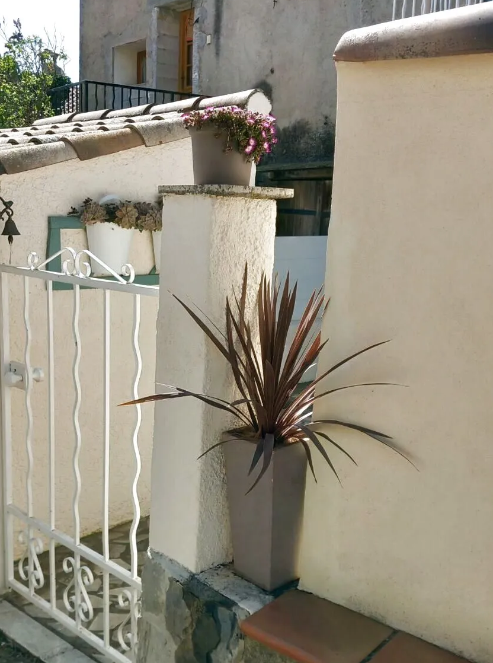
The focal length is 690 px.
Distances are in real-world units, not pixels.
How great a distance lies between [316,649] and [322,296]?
1.05m

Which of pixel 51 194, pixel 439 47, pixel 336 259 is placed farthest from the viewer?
pixel 51 194

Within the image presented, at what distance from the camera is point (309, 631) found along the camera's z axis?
6.68 feet

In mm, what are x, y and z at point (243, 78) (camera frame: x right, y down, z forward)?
(-41, -3788, 10267)

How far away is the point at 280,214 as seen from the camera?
955cm

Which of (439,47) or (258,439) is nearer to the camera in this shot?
(439,47)

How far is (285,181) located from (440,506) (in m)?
8.37

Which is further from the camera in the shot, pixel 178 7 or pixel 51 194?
pixel 178 7

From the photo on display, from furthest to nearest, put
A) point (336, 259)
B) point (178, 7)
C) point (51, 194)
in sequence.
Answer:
point (178, 7)
point (51, 194)
point (336, 259)

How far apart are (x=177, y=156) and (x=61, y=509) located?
2.36 m

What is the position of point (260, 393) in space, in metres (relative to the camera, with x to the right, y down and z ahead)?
(0.04, 0.20, 2.18)

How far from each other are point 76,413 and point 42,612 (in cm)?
122

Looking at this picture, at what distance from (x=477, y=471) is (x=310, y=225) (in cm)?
772

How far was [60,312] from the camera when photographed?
4.12m

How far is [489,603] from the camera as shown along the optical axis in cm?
187

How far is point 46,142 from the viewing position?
3.85m

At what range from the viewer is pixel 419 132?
1906 mm

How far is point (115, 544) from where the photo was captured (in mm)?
4211

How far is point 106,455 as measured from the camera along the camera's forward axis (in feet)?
9.07

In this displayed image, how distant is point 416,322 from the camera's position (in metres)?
1.95

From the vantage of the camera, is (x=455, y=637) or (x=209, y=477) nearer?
(x=455, y=637)

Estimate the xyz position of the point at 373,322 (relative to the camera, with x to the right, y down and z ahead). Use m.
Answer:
(0.38, -0.03, 2.04)

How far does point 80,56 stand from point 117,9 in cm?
148
